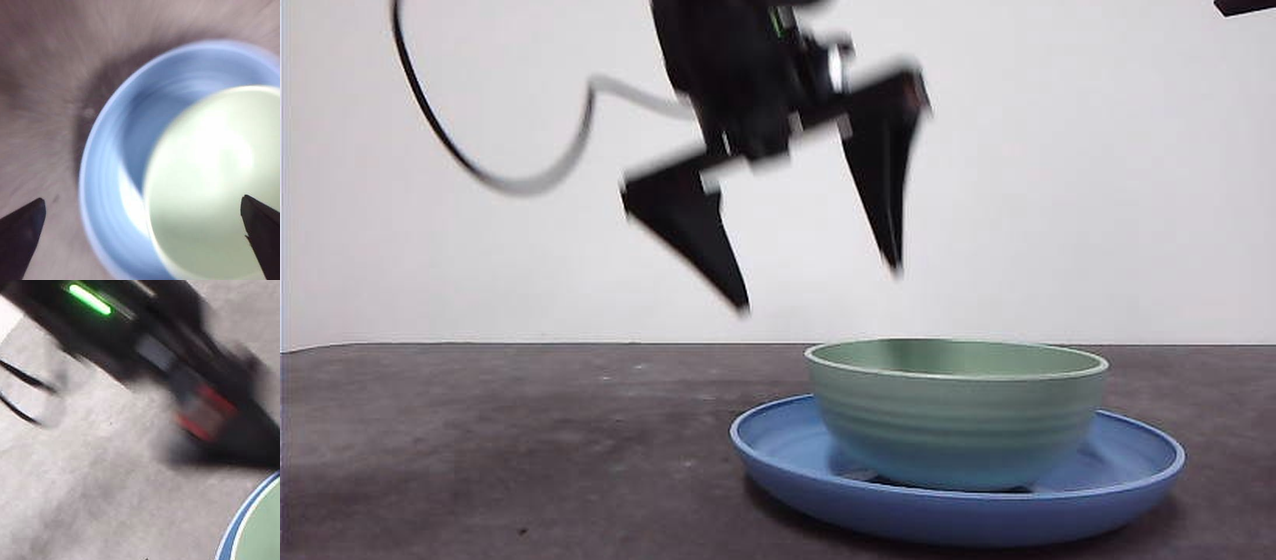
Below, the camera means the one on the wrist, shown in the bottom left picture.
How far back from the lens is the surface at 64,463 in centimetres? Format: JSON -> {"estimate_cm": 58.2}
How far back from the lens is the surface at 199,369 in centimetres? Format: JSON -> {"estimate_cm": 27.4}
How far back from the lens is the surface at 274,337 in centimetres? Format: JSON -> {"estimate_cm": 50.9}
How far back from the lens is the surface at 163,363 in centimetres? Format: JSON -> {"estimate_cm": 27.6}
How far back from the lens is the surface at 43,509 in centimetres? Format: JSON -> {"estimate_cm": 55.8}
